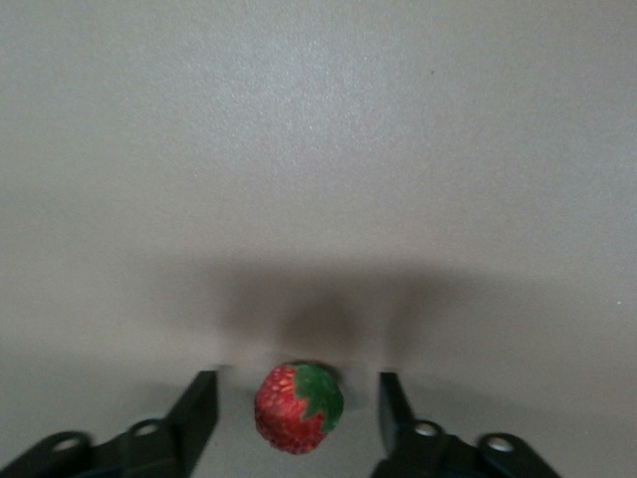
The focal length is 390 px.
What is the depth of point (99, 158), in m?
0.15
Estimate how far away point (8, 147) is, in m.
0.15
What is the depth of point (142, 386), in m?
0.16
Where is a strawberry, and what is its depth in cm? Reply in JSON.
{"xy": [300, 397], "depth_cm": 14.1}
